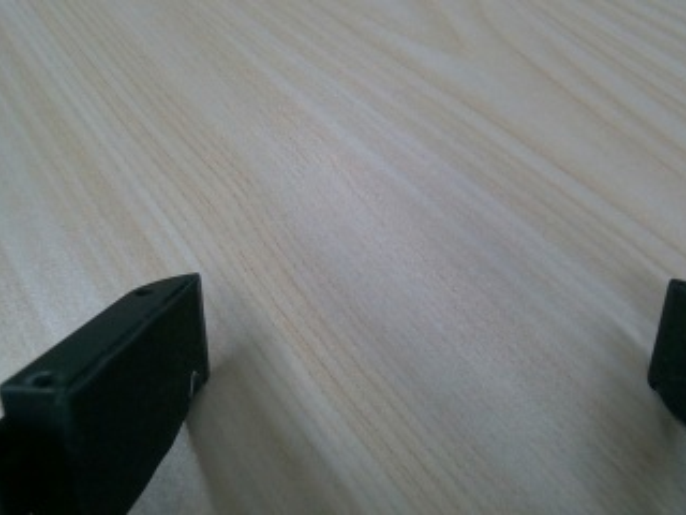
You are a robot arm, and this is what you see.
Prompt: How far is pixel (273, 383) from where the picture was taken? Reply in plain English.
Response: The camera sees pixel (273, 383) at a depth of 9.8 cm.

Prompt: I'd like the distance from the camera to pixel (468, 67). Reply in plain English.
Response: Pixel (468, 67) is at a depth of 13.6 cm.

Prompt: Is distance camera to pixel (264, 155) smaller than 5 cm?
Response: No.

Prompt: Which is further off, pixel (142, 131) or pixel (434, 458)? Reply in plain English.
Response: Measured from the camera, the farther of pixel (142, 131) and pixel (434, 458) is pixel (142, 131).

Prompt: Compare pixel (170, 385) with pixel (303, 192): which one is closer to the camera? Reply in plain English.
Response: Between pixel (170, 385) and pixel (303, 192), the one closer to the camera is pixel (170, 385).

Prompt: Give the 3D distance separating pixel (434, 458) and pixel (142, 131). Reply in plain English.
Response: The direct distance between pixel (434, 458) and pixel (142, 131) works out to 11.3 cm.

